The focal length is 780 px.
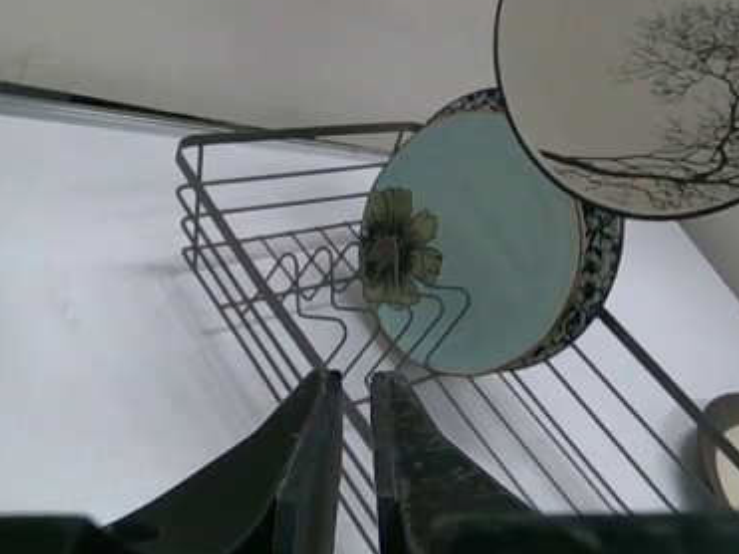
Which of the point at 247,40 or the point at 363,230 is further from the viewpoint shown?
the point at 247,40

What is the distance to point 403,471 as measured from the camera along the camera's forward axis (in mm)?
92

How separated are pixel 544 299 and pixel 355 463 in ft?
0.566

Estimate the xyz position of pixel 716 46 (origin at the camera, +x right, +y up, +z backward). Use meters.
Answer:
(0.185, 0.123, -0.413)

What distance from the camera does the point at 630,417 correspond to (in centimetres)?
68.0

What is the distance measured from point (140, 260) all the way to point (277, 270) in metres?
0.111

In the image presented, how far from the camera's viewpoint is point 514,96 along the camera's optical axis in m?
0.484

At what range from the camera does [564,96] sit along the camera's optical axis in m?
0.463

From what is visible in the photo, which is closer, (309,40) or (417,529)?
(417,529)

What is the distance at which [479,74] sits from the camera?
0.848m

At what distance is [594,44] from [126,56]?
0.440 metres

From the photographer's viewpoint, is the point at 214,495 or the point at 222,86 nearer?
the point at 214,495

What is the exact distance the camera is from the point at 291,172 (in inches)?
29.81

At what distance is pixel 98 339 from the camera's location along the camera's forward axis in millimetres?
529

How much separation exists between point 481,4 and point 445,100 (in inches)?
4.36

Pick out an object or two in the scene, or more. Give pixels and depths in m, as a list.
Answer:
- pale teal plate [477,236]: 0.582 m
- blue floral plate [602,260]: 0.525 m

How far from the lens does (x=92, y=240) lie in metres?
0.593

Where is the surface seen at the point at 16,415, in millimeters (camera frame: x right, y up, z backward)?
(-211, -83, -466)
